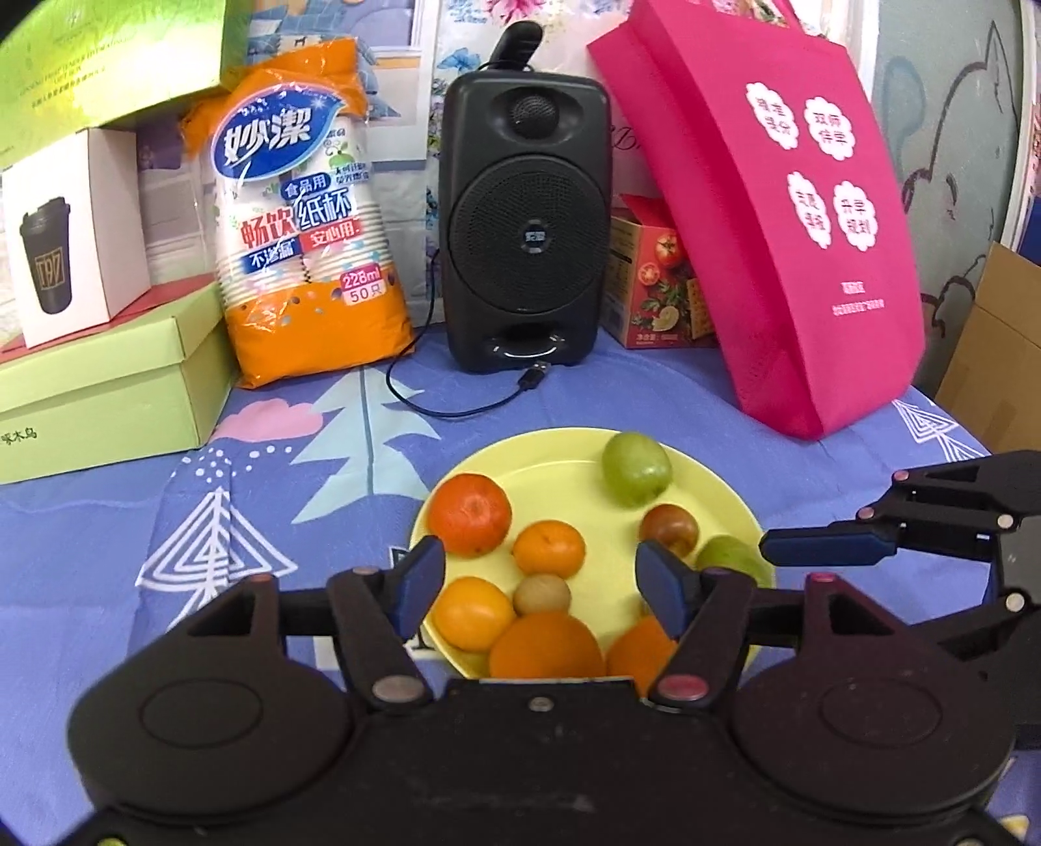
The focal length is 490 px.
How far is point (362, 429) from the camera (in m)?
0.305
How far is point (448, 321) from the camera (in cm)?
35.2
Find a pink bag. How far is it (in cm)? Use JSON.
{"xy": [795, 220], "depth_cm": 31.8}
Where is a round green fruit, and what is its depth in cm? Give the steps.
Position in the image: (634, 468)
Endpoints: (604, 479), (667, 455)
Span in pixels = sqrt((667 - 604)^2 + (479 - 455)^2) = 67 px
True span: about 3.8 cm
Depth = focal length * true span / span in pixels = 490 * 3.8 / 67 = 27.8 cm
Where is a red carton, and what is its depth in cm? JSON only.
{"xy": [656, 291], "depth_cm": 39.2}
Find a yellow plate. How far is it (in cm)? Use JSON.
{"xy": [560, 449], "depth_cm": 29.4}
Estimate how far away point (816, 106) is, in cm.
34.5
